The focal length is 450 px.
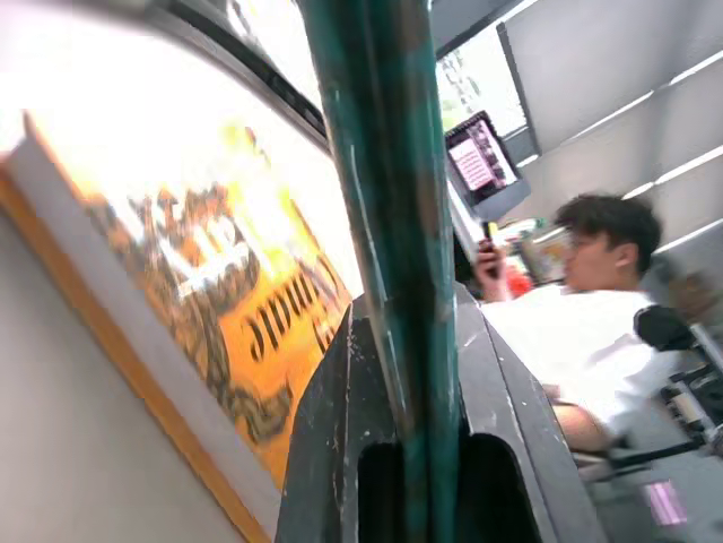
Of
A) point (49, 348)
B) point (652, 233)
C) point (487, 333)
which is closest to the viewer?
point (487, 333)

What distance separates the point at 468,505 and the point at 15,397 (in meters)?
0.109

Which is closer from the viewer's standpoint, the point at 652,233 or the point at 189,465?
the point at 189,465

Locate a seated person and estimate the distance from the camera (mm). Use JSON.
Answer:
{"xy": [588, 306], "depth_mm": 910}

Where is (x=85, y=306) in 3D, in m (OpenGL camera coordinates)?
(-0.084, -0.010, -0.134)

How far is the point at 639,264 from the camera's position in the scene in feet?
3.119

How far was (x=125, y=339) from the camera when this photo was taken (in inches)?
5.42

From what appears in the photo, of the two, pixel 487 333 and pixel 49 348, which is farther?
pixel 49 348

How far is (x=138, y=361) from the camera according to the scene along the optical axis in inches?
5.44

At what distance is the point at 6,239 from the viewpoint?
0.122 meters

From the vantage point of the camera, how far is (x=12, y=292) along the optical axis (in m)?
0.117

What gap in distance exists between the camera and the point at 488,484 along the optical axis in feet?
0.198

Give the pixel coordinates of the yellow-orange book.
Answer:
[216, 306]

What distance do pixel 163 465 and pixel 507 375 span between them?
11.0 cm

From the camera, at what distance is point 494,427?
6.0cm

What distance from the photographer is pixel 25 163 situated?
0.436ft

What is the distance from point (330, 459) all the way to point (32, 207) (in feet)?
0.418

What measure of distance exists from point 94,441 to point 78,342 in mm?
28

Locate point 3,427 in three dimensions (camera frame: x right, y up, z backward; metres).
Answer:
(-0.084, -0.036, -0.103)
